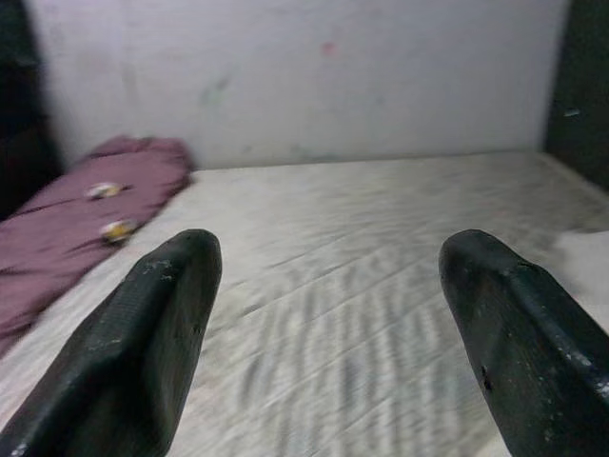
How far back from the lens is the spot at (302,293)? 73.4 centimetres
Can you tell how far the spot at (534,430) is from the camera? 6.5 centimetres
Guess how far the spot at (198,406) is from the lens. 53.8 centimetres
Can you tell how far the spot at (382,421) is from the camera? 48.7 centimetres
